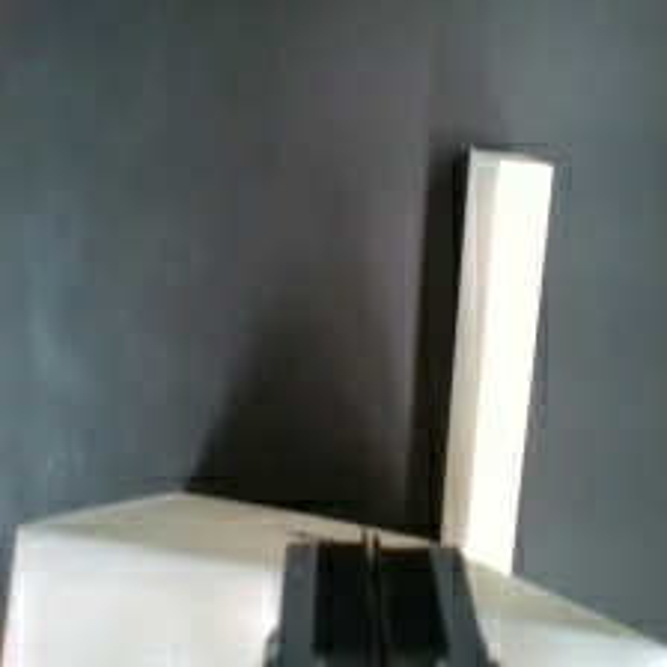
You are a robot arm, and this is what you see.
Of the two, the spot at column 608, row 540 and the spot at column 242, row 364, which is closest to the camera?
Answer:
the spot at column 242, row 364
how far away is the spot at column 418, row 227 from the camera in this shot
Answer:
20.5 centimeters
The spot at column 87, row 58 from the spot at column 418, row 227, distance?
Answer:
13.8 centimeters
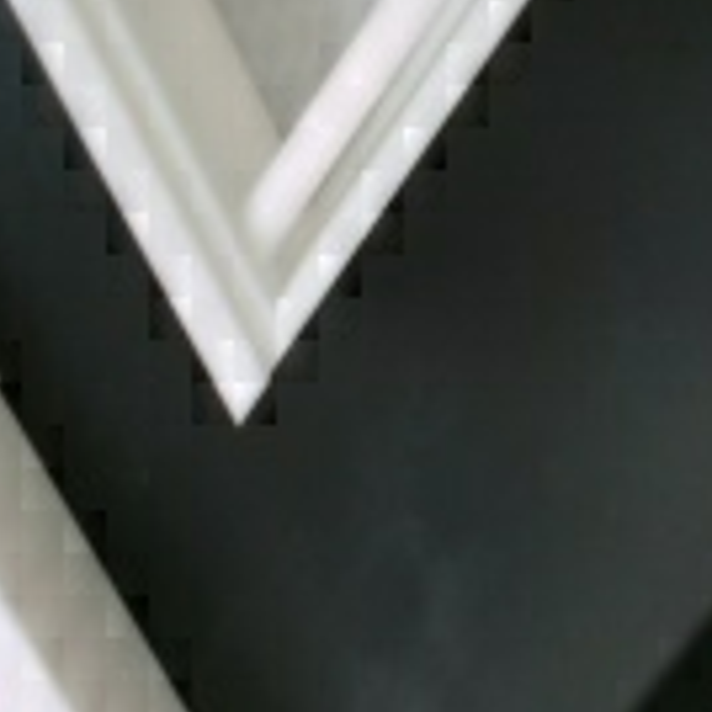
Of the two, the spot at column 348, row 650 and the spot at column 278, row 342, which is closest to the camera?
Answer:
the spot at column 278, row 342
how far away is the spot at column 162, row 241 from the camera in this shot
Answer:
12.9 centimeters
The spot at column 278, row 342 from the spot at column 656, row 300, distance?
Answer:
9.5 centimeters
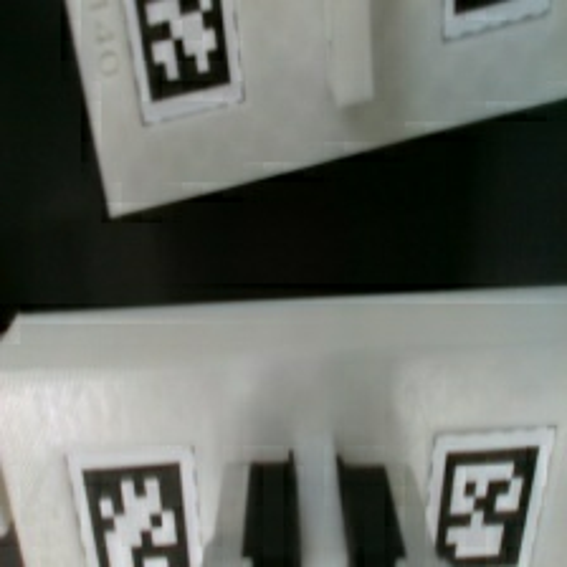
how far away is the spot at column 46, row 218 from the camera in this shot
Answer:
11.8 centimeters
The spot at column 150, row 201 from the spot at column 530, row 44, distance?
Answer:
9.8 centimeters
